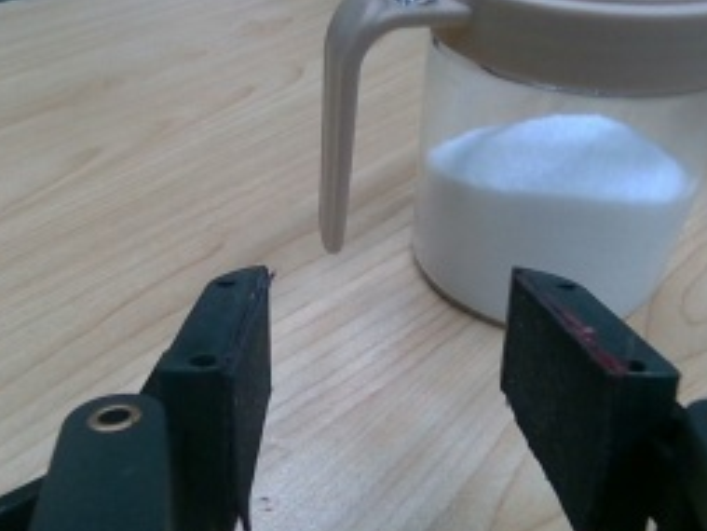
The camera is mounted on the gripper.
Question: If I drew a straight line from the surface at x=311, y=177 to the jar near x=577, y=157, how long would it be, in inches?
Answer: They're about 4.8 inches apart.

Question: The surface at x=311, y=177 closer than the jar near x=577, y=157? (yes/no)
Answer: no

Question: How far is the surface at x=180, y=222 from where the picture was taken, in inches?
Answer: The camera is 8.7 inches from the surface at x=180, y=222.

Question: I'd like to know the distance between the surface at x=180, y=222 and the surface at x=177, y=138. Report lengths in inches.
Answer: It's about 2.5 inches.

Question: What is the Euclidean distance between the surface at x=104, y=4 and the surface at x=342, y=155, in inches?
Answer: Around 13.1 inches.

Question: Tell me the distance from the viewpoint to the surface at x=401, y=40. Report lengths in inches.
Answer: Somewhere near 14.0 inches.

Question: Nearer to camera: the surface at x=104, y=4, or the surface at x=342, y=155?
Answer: I'd say the surface at x=342, y=155.

